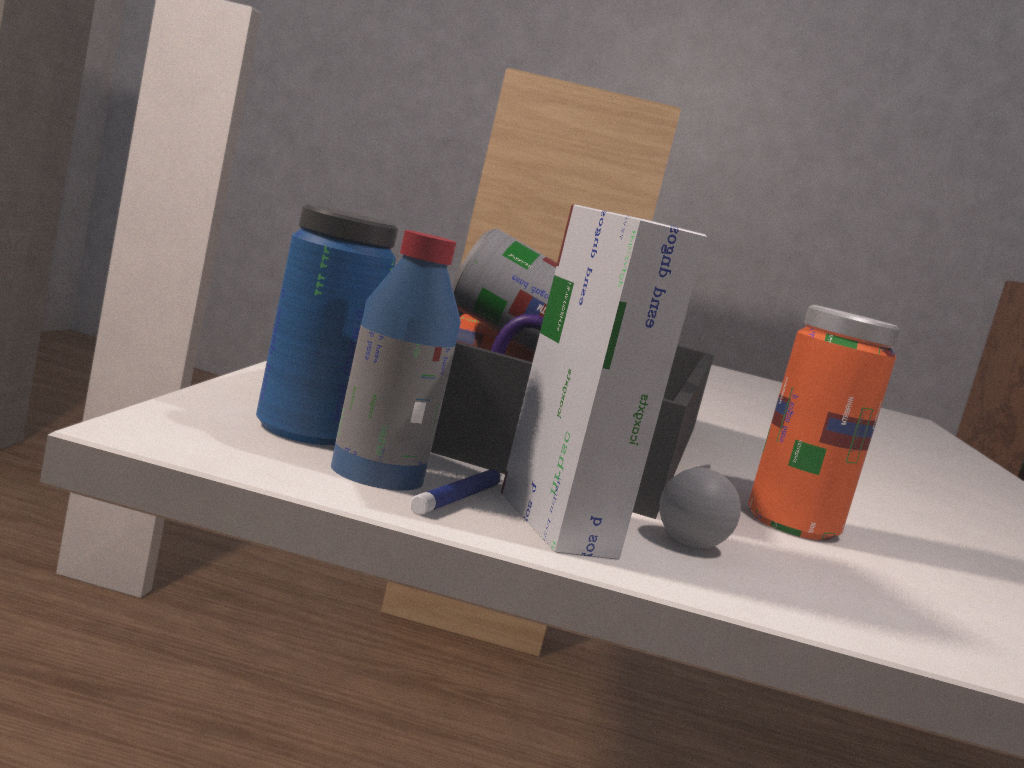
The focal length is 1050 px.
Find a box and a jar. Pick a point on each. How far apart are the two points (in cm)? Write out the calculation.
Box: at (599, 378), depth ≈ 53.8 cm
Jar: at (321, 320), depth ≈ 62.9 cm
Difference in the image plane ≈ 16.3 cm
Depth difference = 62.9 - 53.8 = 9.1 cm
Total distance = sqrt(difference in the image plane^2 + depth difference^2) = sqrt(16.3^2 + 9.1^2) = 18.7 cm
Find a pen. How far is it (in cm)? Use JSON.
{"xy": [454, 491], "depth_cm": 59.1}
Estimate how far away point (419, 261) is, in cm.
58.5
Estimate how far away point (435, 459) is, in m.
0.68
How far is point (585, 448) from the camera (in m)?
0.55
